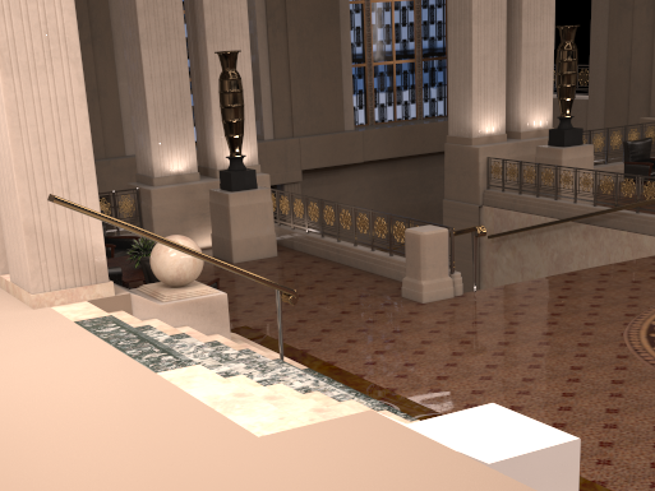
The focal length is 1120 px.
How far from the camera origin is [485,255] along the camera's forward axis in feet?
64.9

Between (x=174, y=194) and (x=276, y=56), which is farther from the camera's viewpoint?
(x=276, y=56)

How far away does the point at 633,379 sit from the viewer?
33.1 feet

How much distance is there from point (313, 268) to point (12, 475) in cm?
966

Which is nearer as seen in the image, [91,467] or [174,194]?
[91,467]

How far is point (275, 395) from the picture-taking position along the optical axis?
7.50m

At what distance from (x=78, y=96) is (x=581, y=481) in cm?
518

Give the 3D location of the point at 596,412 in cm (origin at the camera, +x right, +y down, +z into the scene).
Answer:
(223, 137, 927)

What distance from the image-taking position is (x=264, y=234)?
53.3ft

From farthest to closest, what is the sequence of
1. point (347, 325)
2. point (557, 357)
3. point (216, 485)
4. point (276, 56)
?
point (276, 56)
point (347, 325)
point (557, 357)
point (216, 485)

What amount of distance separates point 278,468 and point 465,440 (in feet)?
4.18

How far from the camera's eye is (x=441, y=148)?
2741cm

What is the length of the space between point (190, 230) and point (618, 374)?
8415 mm

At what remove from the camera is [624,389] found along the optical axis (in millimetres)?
9813

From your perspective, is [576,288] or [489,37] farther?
[489,37]

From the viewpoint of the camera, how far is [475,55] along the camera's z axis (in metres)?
19.6

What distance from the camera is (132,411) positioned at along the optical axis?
6.90m

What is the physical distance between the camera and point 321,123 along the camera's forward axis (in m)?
26.0

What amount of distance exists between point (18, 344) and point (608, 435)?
463 centimetres

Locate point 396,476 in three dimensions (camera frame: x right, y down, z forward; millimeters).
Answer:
(356, 1170, 5667)

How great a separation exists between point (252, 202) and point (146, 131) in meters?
2.12

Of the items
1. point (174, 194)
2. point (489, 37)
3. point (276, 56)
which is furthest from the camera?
point (276, 56)

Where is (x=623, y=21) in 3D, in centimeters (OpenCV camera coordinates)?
(576, -426, 2331)
